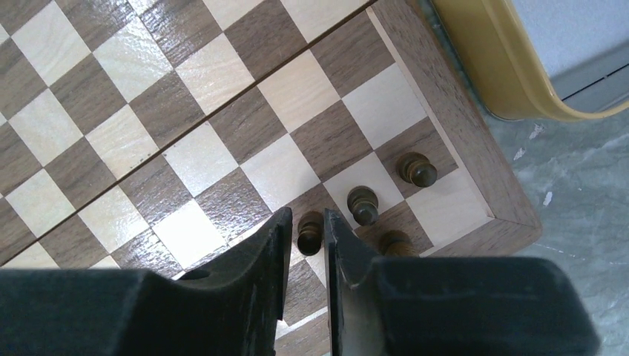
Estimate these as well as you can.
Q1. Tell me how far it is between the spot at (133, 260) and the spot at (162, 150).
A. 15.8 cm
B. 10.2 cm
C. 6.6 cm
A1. C. 6.6 cm

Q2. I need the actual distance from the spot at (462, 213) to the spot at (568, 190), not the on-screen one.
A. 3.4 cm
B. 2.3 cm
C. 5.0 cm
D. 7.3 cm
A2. D. 7.3 cm

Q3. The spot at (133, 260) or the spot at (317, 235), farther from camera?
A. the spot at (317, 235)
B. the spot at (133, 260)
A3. B. the spot at (133, 260)

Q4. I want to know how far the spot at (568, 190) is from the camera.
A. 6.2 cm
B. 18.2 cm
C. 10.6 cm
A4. B. 18.2 cm

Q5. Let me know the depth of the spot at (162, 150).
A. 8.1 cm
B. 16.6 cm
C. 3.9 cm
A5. B. 16.6 cm

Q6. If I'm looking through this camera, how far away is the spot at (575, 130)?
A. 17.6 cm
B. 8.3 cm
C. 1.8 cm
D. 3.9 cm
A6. A. 17.6 cm

